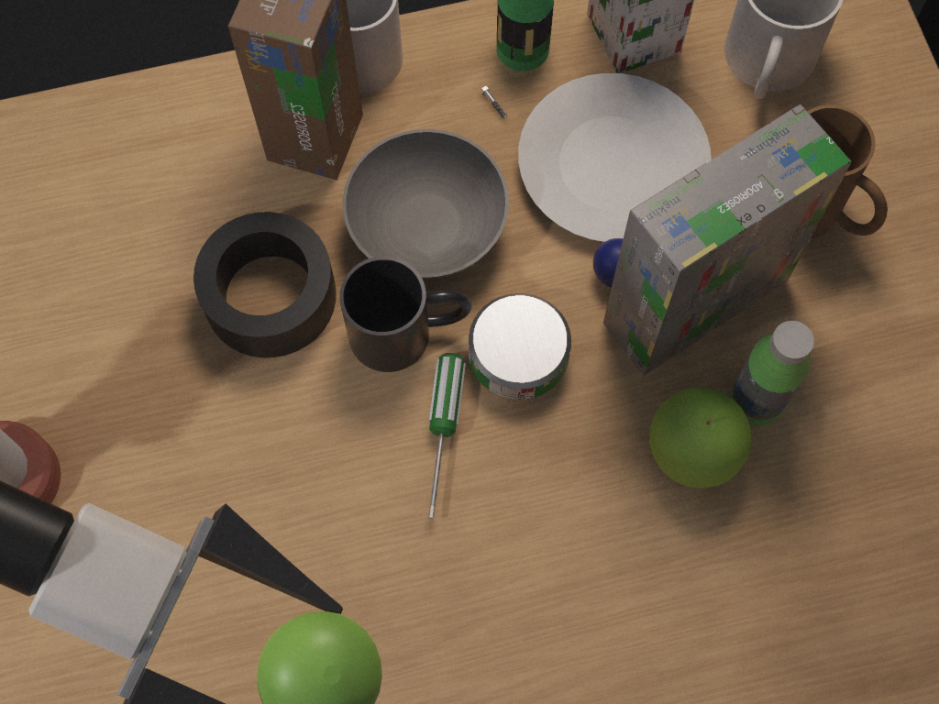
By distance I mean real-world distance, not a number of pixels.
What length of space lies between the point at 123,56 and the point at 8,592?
1349 mm

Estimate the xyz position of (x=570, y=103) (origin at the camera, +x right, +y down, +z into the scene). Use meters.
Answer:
(0.091, -0.224, 1.199)

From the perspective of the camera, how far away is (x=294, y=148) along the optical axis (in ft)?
3.780

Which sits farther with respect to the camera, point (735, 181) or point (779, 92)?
point (779, 92)

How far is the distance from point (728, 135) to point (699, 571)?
15.76 inches

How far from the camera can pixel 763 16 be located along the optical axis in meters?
1.131

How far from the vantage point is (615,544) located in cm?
106.6

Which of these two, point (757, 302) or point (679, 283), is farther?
point (757, 302)

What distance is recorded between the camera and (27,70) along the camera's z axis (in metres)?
2.191

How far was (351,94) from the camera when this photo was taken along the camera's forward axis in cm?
114.9

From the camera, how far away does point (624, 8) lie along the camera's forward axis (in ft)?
3.748

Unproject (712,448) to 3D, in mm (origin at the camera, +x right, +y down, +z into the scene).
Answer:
(187, 74, 1022)

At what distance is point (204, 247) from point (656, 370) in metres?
0.391

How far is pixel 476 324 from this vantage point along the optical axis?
3.599 ft

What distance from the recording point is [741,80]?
4.008 ft

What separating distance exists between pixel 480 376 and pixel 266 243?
0.711 ft

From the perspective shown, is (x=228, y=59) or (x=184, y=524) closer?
(x=184, y=524)
